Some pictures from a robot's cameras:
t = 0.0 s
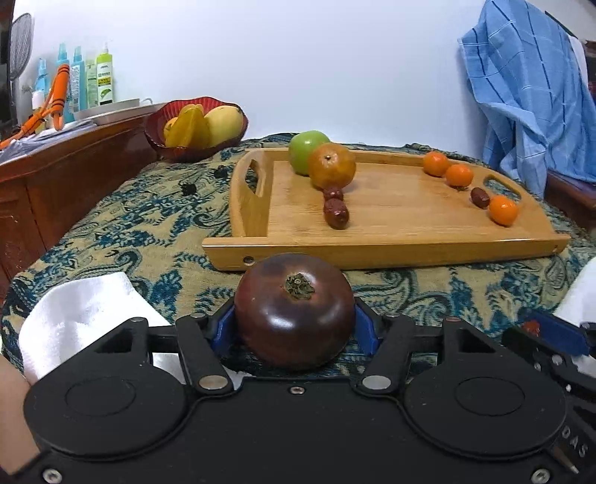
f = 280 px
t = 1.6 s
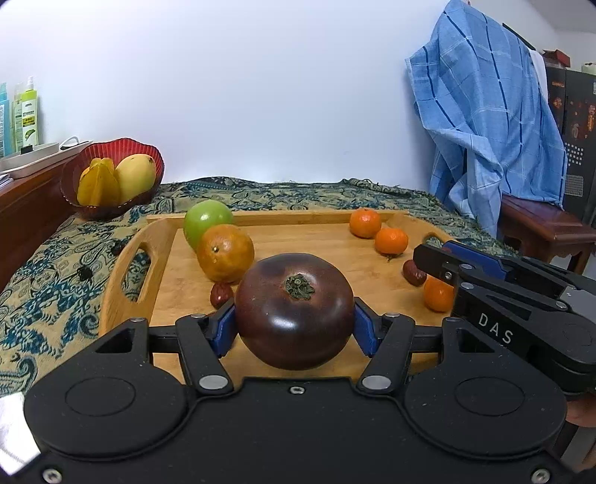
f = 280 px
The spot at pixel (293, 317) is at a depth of 115mm.
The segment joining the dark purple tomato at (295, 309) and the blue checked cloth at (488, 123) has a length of 805mm.
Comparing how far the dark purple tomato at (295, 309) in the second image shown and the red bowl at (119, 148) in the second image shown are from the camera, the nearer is the dark purple tomato.
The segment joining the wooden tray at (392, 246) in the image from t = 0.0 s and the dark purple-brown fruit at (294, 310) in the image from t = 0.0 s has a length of 106mm.
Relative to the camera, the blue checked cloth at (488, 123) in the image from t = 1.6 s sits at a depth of 600mm.
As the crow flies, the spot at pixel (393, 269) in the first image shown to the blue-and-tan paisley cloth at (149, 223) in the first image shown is 241mm.
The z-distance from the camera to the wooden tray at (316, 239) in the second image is 348mm.
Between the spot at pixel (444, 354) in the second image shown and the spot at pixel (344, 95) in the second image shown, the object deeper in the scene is the spot at pixel (344, 95) in the second image shown.
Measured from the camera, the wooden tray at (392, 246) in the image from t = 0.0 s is 192mm away.
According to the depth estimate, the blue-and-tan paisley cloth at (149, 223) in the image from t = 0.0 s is 265mm from the camera.
